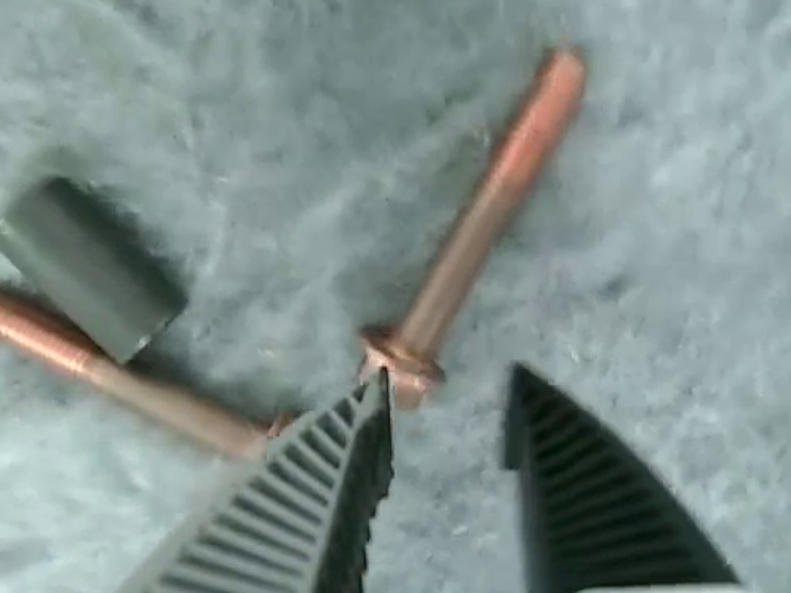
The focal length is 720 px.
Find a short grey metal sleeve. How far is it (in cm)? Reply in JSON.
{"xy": [80, 262], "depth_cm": 13.9}
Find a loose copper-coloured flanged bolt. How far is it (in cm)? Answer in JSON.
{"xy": [481, 227], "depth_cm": 13.8}
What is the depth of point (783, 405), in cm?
14.9
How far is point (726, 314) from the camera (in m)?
0.143
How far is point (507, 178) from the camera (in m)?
0.135
